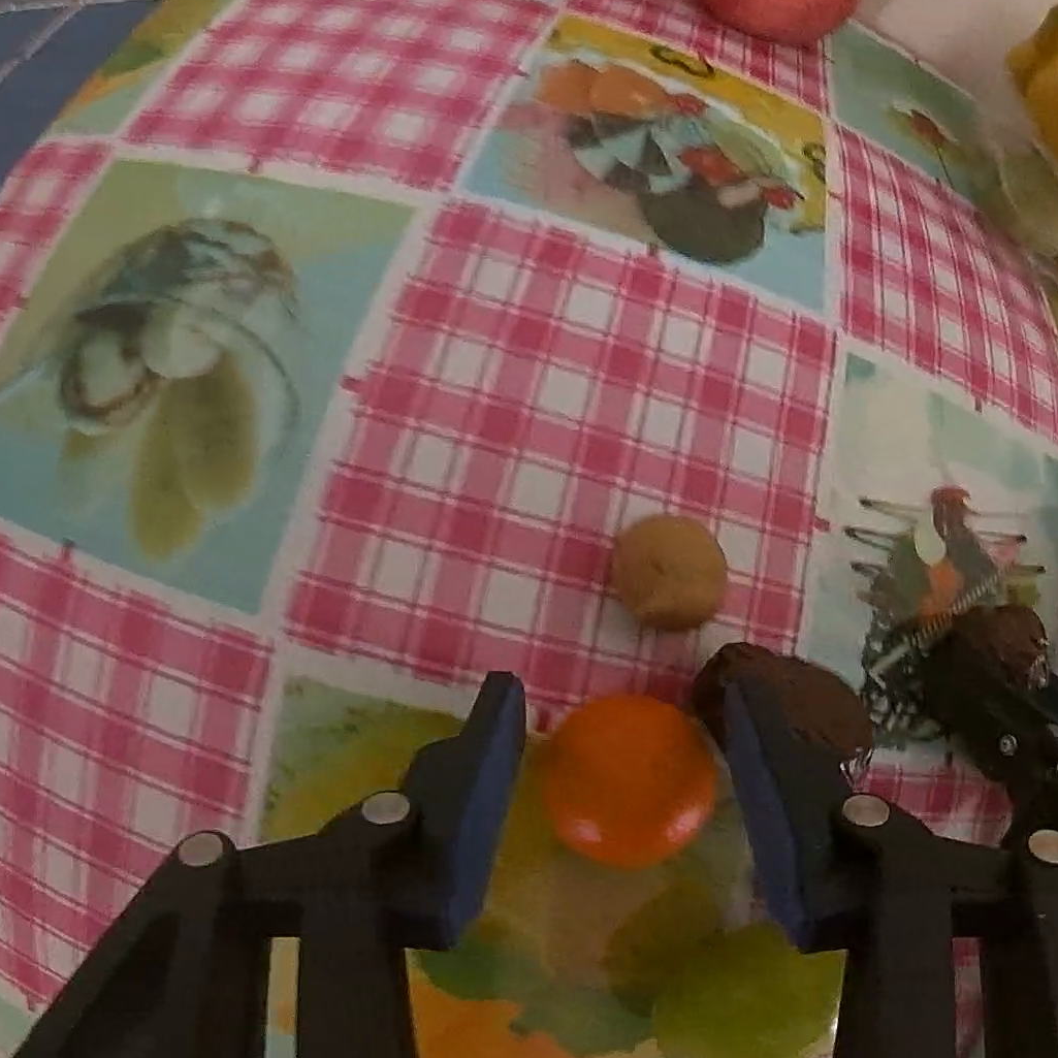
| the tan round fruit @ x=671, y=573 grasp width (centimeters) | 2.6 |
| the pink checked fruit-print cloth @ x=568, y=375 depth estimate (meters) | 0.155 |
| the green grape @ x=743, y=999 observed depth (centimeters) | 10.2 |
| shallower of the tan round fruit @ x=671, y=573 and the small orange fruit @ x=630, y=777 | small orange fruit |
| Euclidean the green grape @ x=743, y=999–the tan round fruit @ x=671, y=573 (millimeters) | 94 |
